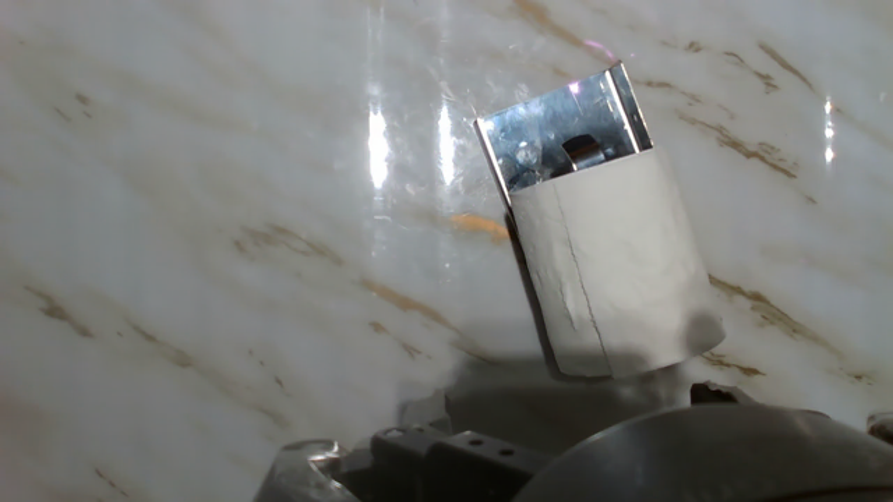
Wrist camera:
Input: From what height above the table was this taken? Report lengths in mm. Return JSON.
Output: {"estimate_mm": 427}
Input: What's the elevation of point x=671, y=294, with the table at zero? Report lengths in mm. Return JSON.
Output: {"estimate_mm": 101}
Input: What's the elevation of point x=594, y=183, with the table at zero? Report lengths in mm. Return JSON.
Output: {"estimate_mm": 102}
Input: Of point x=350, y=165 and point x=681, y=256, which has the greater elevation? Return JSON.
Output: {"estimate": "point x=681, y=256"}
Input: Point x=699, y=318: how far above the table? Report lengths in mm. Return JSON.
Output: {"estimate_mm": 95}
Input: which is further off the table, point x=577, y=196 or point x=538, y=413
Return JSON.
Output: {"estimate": "point x=577, y=196"}
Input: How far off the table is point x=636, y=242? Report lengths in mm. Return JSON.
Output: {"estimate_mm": 104}
